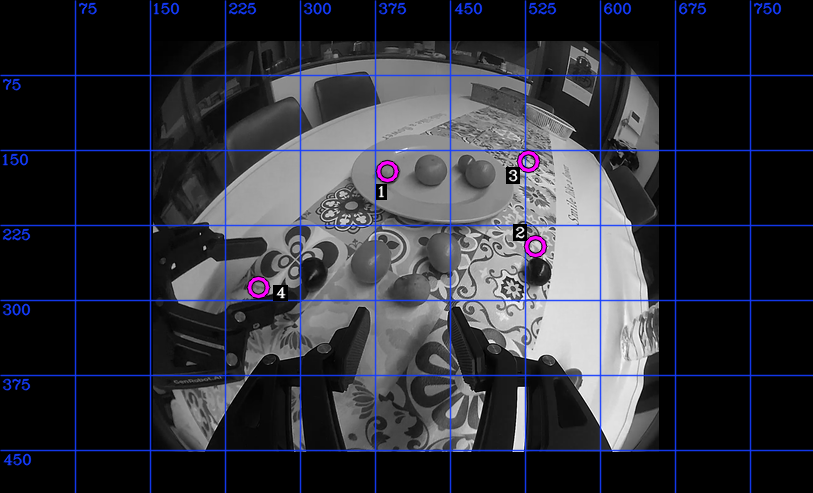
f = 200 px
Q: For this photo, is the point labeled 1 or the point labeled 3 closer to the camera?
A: the point labeled 1
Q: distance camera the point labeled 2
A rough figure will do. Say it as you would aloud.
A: twenty centimetres
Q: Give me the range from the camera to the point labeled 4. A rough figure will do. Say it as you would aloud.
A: sixteen centimetres
